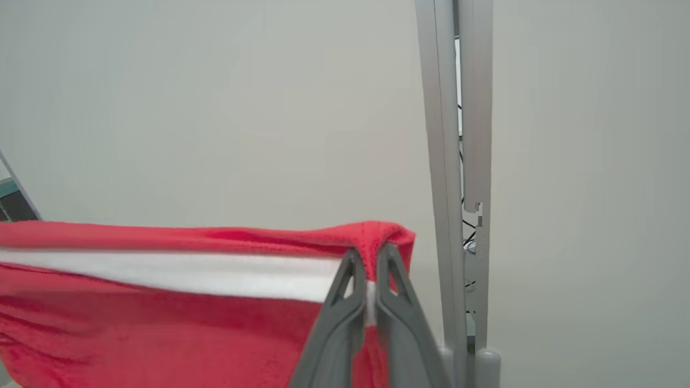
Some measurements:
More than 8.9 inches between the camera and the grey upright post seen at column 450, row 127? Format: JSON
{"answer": true}
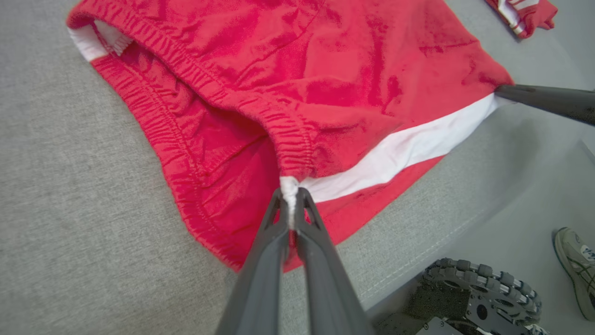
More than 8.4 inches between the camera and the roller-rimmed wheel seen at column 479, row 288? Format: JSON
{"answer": true}
